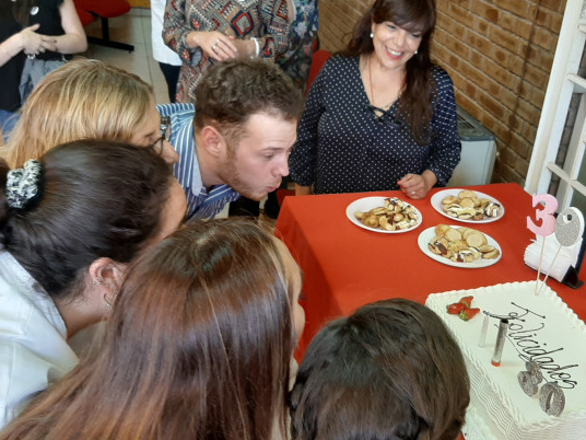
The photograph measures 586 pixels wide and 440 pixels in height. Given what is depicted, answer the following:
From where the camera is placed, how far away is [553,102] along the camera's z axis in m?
2.33

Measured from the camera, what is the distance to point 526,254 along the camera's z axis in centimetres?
176

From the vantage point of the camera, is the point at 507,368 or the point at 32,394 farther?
the point at 507,368

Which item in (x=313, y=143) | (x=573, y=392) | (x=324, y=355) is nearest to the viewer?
(x=324, y=355)

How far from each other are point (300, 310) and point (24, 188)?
21.3 inches

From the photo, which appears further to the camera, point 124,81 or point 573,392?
point 124,81

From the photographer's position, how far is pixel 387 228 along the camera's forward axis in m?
1.92

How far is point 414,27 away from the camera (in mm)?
2078

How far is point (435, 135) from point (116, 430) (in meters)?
1.73

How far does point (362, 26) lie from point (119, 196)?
1.40 m

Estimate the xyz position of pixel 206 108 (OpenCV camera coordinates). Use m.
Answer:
(-0.25, -0.32, 1.86)

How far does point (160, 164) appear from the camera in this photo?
1.30 metres

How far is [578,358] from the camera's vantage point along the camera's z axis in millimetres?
1267

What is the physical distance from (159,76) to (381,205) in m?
4.22

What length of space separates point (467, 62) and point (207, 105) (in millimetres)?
1764

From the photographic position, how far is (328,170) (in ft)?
7.91

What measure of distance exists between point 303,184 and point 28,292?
1.52 meters

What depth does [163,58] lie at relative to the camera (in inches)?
136

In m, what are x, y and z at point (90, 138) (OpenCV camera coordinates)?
(-0.43, -0.17, 1.37)

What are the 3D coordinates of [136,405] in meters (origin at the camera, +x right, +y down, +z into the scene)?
(-0.21, 0.25, 0.86)

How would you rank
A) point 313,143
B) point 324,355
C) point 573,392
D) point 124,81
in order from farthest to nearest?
point 313,143, point 124,81, point 573,392, point 324,355

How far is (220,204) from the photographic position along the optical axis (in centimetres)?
210

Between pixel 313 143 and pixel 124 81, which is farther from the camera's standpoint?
pixel 313 143
